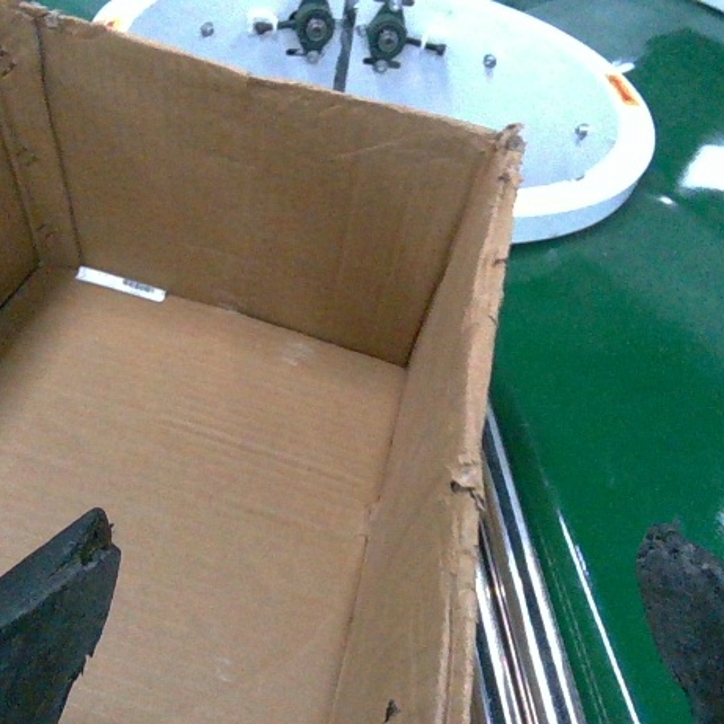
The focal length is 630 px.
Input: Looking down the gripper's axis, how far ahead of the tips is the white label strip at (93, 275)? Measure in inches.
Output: 14.9 in
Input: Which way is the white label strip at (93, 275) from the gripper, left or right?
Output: left
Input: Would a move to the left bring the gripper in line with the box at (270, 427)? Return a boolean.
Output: true
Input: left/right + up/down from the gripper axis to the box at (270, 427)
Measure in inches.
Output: 1.8 in left, 6.3 in down
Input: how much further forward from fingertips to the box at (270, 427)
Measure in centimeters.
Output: 27.1 cm
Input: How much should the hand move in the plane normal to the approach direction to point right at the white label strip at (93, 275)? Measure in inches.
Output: 7.4 in left, 3.7 in down
